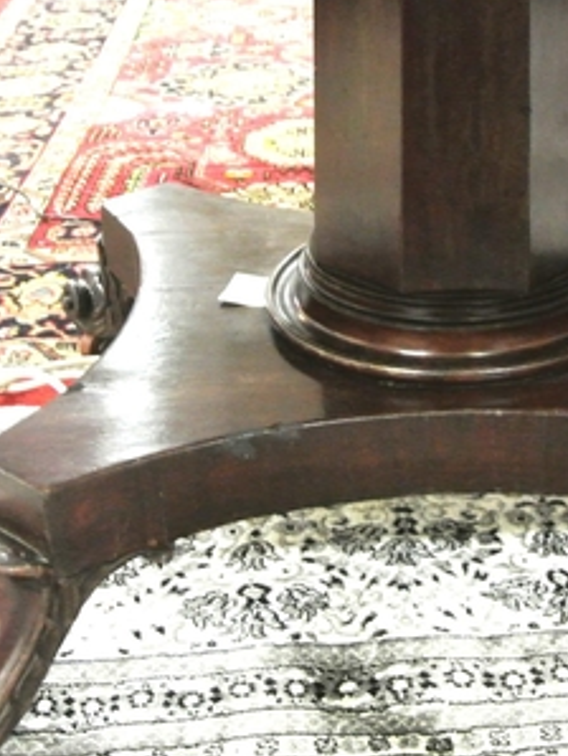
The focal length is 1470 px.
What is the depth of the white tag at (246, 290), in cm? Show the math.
Edge pixels: (219, 295), (267, 295)
Physical size ≈ 3.8 cm
Apparent size = 267 - 219 = 48 px
Distance = focal length · physical size / apparent size = 1470 · 3.8 / 48 = 116.4 cm
